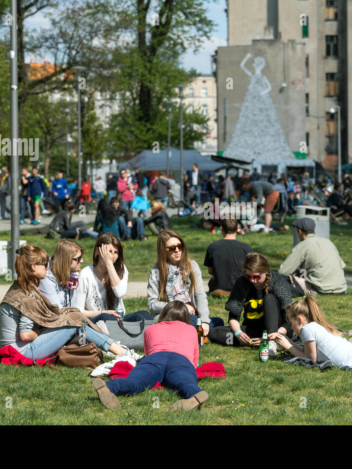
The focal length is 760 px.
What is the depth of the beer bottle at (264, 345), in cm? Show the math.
Edges: (264, 330), (264, 361)
Actual span: about 31.9 cm
Apparent span = 361 - 330 = 31 px
Distance from the camera = focal length * actual span / apparent span = 760 * 31.9 / 31 = 782.1 cm
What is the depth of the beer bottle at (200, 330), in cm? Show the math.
Edges: (197, 316), (202, 346)
Actual span: about 33.7 cm
Apparent span = sqrt((202 - 197)^2 + (346 - 316)^2) = 30 px
Distance from the camera = focal length * actual span / apparent span = 760 * 33.7 / 30 = 853.7 cm
